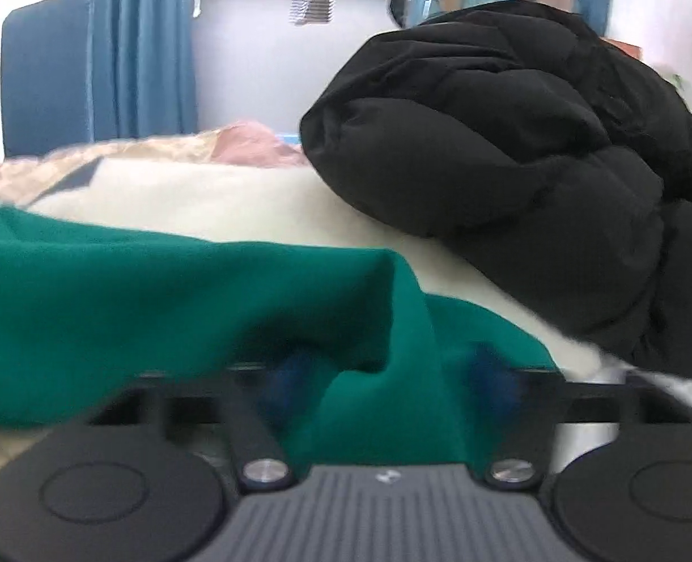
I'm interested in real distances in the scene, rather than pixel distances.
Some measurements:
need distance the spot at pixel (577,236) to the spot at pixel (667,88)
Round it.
I'd say 29 cm.
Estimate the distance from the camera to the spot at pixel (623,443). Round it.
That's 6 cm.
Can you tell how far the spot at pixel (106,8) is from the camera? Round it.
152 cm or so.
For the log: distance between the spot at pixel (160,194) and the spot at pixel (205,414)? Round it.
Around 27 cm.
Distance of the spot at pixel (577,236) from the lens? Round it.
It's roughly 19 cm from the lens.
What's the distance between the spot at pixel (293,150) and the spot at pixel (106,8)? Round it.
It's about 195 cm.
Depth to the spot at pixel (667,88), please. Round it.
Somewhere near 31 cm.
